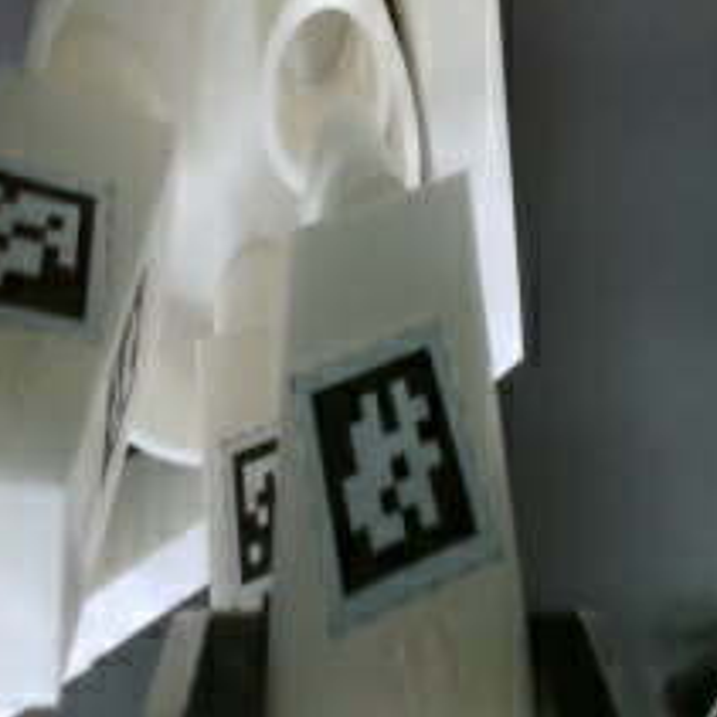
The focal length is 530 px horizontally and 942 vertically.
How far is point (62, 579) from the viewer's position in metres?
0.085

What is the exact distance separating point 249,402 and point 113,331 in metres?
0.055

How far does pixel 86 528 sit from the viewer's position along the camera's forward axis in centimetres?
9.6

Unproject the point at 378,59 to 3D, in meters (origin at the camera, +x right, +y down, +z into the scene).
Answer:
(0.005, -0.041, 0.130)

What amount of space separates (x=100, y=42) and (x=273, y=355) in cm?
6.2

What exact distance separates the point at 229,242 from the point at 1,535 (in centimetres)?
9.7

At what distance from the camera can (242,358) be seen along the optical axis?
0.492 feet

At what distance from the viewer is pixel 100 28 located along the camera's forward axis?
134 millimetres

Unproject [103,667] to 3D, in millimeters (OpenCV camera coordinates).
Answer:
(-125, 85, 263)

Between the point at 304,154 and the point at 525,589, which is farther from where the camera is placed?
the point at 525,589

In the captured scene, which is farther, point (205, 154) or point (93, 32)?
point (205, 154)

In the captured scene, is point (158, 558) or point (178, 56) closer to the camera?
point (178, 56)

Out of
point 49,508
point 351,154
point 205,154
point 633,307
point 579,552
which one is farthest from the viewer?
point 579,552

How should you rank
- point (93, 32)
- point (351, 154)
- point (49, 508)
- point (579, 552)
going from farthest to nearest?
point (579, 552) > point (93, 32) > point (351, 154) > point (49, 508)

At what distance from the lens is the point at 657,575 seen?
36.1 centimetres

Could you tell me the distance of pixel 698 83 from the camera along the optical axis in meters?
0.195

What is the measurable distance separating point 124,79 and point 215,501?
0.210 feet

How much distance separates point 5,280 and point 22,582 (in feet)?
0.093

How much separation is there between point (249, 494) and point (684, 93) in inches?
6.81

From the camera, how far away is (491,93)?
0.139 m

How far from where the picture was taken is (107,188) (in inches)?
4.27

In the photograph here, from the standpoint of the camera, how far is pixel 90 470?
91 mm

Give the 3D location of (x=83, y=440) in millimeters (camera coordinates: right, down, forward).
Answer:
(-42, 7, 82)
